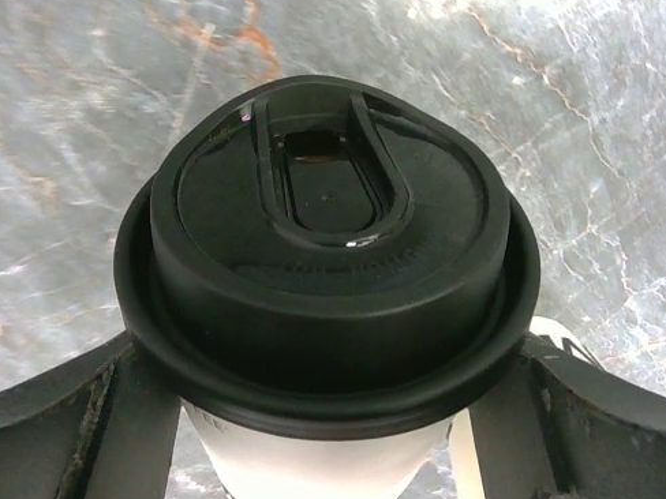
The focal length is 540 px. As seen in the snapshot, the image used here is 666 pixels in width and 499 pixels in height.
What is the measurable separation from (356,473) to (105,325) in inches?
5.17

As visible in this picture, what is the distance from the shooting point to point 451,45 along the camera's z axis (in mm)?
157

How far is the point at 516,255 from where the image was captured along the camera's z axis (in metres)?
0.110

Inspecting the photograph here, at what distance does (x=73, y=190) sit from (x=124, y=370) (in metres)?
0.098

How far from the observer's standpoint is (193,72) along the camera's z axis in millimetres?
156

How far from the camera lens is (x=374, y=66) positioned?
0.159 metres

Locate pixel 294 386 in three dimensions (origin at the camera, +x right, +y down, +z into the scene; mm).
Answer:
(-7, 24, 93)

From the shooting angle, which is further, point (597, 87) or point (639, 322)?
point (639, 322)

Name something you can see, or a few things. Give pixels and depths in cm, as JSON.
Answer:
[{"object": "takeout coffee", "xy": [299, 475], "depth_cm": 10.9}, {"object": "marbled table", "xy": [53, 79], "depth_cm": 15.4}]

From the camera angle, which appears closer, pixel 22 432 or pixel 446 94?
pixel 22 432

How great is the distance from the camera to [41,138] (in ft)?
0.534

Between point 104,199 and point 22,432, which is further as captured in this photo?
point 104,199

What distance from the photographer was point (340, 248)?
0.096 meters

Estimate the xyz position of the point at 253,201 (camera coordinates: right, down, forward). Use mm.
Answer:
(-16, -9, 104)

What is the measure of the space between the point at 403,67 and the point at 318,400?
0.108 meters

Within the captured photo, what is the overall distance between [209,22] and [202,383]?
0.104 meters

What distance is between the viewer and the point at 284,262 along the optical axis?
9.4 centimetres

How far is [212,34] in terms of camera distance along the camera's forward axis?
15.1cm
